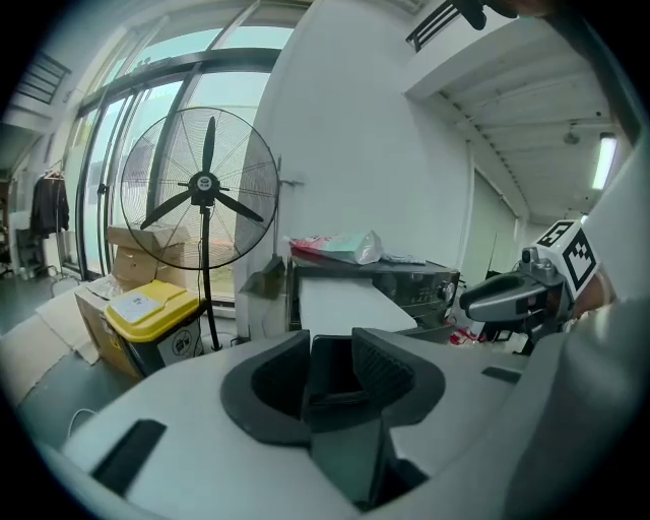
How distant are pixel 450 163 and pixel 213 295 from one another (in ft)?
9.425

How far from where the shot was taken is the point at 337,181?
1004mm

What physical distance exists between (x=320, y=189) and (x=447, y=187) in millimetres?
1393

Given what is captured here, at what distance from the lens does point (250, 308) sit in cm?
87.5

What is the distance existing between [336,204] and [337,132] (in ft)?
1.770

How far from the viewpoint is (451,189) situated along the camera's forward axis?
1324 mm

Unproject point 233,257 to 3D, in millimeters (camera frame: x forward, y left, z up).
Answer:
(727, 482, -1)

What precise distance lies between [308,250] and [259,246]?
640mm

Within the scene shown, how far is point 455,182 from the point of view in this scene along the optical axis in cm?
132.6

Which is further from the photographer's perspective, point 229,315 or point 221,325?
point 229,315

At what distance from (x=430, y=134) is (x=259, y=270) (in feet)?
6.525

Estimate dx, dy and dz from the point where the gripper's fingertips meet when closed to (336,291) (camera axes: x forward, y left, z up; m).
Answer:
(0.188, -0.013, -0.015)

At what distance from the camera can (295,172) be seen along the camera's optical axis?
3.018 feet

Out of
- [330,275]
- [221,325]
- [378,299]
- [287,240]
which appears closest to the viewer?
[378,299]

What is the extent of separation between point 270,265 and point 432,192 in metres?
1.556

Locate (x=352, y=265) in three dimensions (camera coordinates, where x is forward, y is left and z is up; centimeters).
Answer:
(36.1, -6.4, -2.0)

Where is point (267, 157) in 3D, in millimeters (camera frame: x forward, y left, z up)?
(719, 316, 540)

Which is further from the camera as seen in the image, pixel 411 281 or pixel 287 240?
pixel 287 240

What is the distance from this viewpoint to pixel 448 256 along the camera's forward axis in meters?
1.491

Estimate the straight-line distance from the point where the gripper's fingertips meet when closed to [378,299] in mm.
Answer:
202

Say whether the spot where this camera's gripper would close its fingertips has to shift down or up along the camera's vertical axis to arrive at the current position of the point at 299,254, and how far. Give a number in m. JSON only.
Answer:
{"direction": "up", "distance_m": 0.061}

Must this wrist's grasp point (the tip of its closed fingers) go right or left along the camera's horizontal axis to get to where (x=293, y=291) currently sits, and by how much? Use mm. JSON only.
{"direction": "left", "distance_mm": 79}

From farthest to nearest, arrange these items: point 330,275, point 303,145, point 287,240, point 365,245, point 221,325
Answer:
point 221,325, point 303,145, point 287,240, point 365,245, point 330,275

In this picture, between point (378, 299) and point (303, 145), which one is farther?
point (303, 145)

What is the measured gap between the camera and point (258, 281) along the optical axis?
87.9 cm

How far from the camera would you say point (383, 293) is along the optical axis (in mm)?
355

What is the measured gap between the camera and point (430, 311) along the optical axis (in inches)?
16.71
